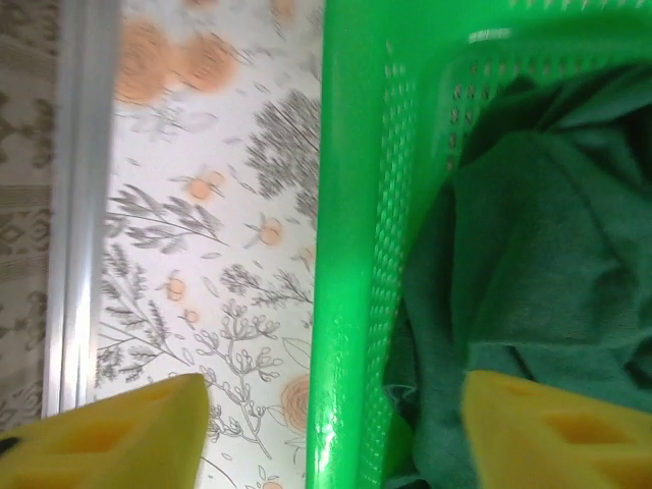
Q: In the direction the fingers point, how far is the metal rail at (77, 204) ahead of the jaws? Use a full sentence.
A: The remaining forward travel before the fingers are even with the metal rail at (77, 204) is 163 mm.
Q: sideways move needed to align with the metal rail at (77, 204)? Use a full sentence.
A: The off-center distance of the metal rail at (77, 204) from the gripper centerline is 160 mm to the left.
